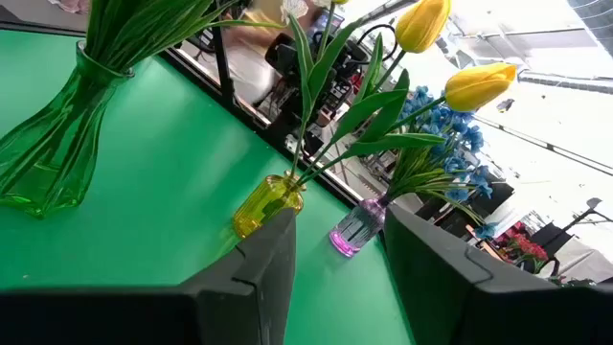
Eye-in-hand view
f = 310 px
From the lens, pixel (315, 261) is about 49.5 cm away.
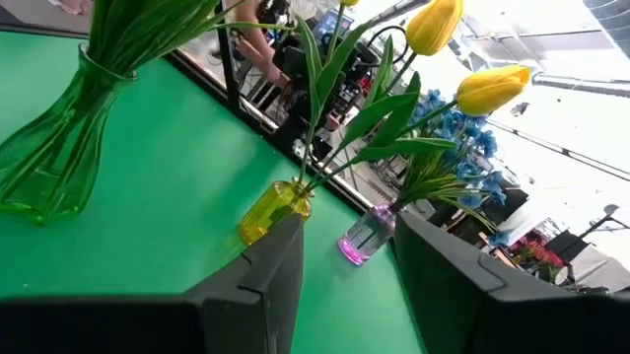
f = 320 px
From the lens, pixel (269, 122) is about 76.9 cm away.
